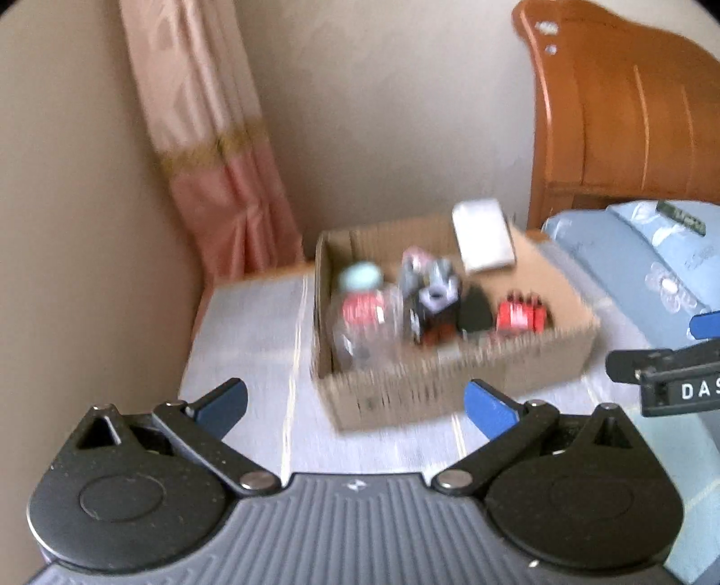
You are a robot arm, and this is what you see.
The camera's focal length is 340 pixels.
Between the point at [322, 356] and the point at [568, 511], the lens is nearest to the point at [568, 511].
The depth of the point at [141, 510] is 43 mm.
The point at [568, 511] lies at a distance from the point at [322, 356] of about 236 mm.
Relative to the camera, the point at [321, 327] sits at a depth of 296 mm.
The segment joining the point at [223, 464] and the point at [321, 327] has a length of 232 mm.
As far as I can tell, the point at [421, 413] is 270 mm from the camera.
